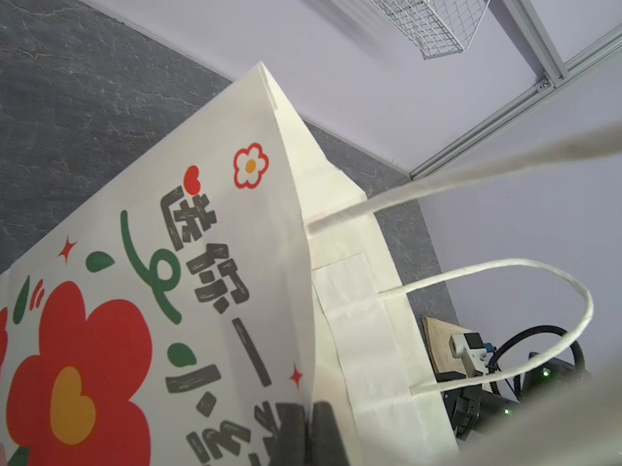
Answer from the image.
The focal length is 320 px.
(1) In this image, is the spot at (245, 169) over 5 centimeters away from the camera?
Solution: Yes.
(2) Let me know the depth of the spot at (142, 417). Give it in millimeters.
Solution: 115 millimeters.
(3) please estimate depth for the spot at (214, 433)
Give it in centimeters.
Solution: 10.0 centimeters.
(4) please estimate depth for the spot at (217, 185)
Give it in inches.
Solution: 4.7 inches.
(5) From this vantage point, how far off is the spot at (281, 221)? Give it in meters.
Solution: 0.106 meters.
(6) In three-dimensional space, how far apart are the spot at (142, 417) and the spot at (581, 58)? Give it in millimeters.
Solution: 998 millimeters.
